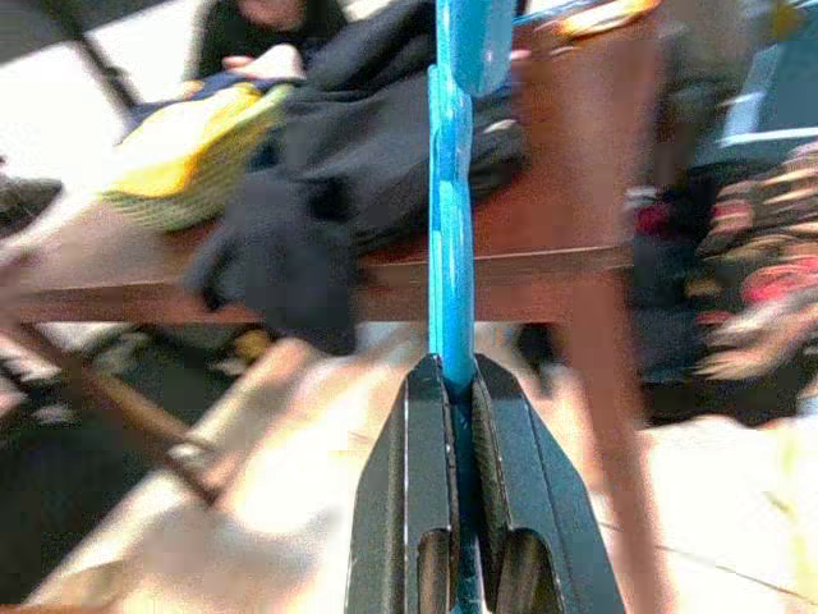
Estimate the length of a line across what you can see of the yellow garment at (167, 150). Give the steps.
Real size ≈ 16.5 cm
Edges: (124, 194), (231, 87)
Size in the image = √((231 - 124)² + (194 - 87)²) = 151 px
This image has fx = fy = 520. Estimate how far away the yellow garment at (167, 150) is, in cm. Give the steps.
Depth = focal length · real size / size in the image = 520 · 16.5 / 151 = 56.8 cm
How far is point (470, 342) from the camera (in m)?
0.095
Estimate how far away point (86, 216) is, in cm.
84.2
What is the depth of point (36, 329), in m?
0.832
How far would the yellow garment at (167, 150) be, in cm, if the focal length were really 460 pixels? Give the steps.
Depth = focal length · real size / size in the image = 460 · 16.5 / 151 = 50.3 cm
